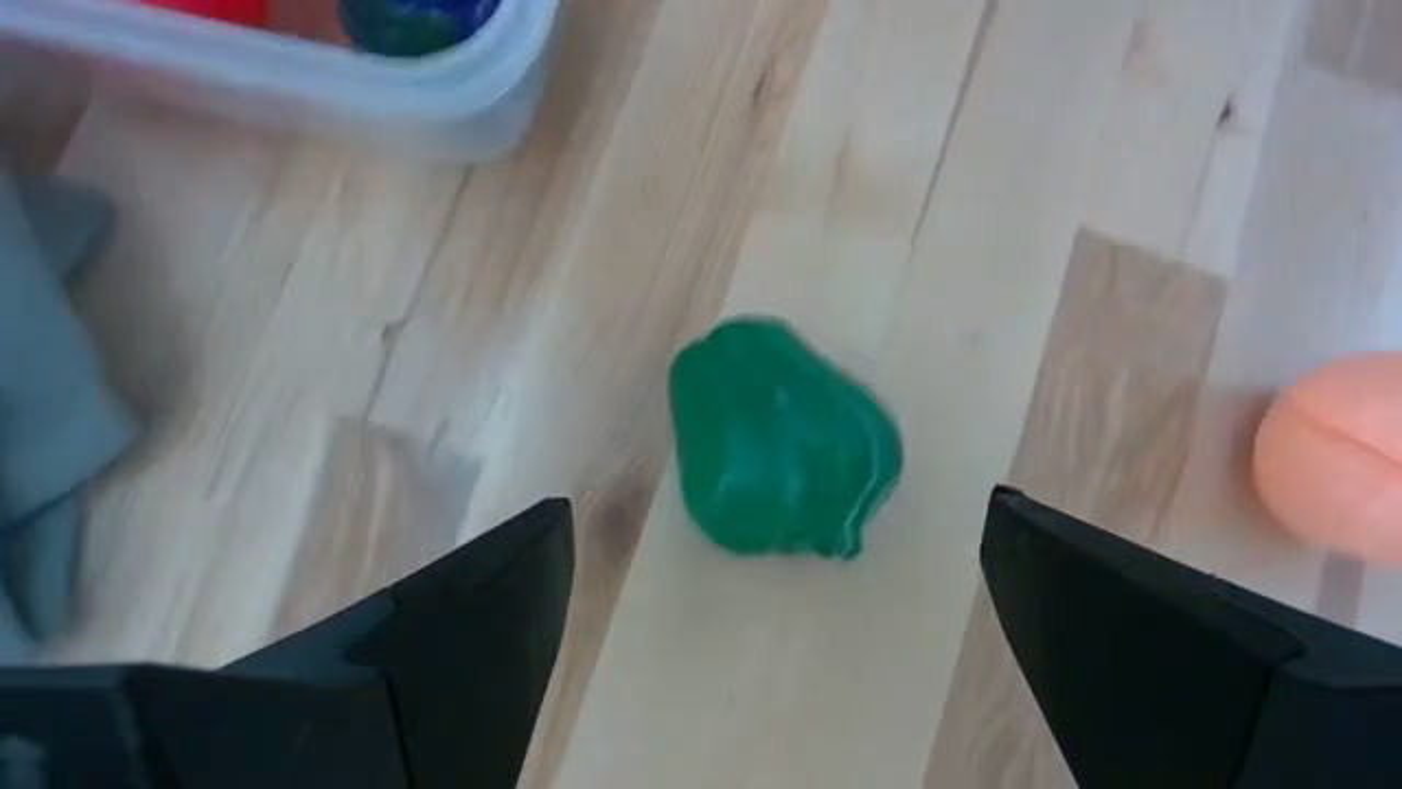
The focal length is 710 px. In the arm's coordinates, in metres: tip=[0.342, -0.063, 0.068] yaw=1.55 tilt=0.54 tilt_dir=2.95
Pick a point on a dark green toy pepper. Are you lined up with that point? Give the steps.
Dark green toy pepper: pixel (785, 435)
Going straight down, the gripper lands at: (738, 528)
Gap right in the picture ≈ 0.010 m
Gap up in the picture ≈ 0.019 m
Picture right, in the arm's axes = (cos(yaw), sin(yaw)) = (cos(1.55), sin(1.55)) = (0.021, 1.000)
Picture up, in the arm's axes = (-sin(yaw), cos(yaw)) = (-1.000, 0.021)
Move = gap right · picture right + gap up · picture up = 0.010 · (0.021, 1.000) + 0.019 · (-1.000, 0.021) = (-0.019, 0.010) m
Goal = tip + move = (0.342, -0.063) + (-0.019, 0.010) = (0.323, -0.053) m
Distance to move = √((-0.019)² + 0.010²) = 0.021 m
Lined up (within 0.02 m)? 0.021 ≥ 0.02, so no
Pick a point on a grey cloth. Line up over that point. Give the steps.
Grey cloth: pixel (66, 424)
Going straight down, the gripper lands at: (738, 528)
Gap right in the picture ≈ -0.148 m
Gap up in the picture ≈ 0.024 m
Picture right, in the arm's axes = (cos(yaw), sin(yaw)) = (cos(1.55), sin(1.55)) = (0.021, 1.000)
Picture up, in the arm's axes = (-sin(yaw), cos(yaw)) = (-1.000, 0.021)
Move = gap right · picture right + gap up · picture up = -0.148 · (0.021, 1.000) + 0.024 · (-1.000, 0.021) = (-0.027, -0.147) m
Goal = tip + move = (0.342, -0.063) + (-0.027, -0.147) = (0.315, -0.210) m
Distance to move = √((-0.027)² + (-0.147)²) = 0.149 m
Lined up before the move (within 0.02 m)? 0.149 ≥ 0.02, so no
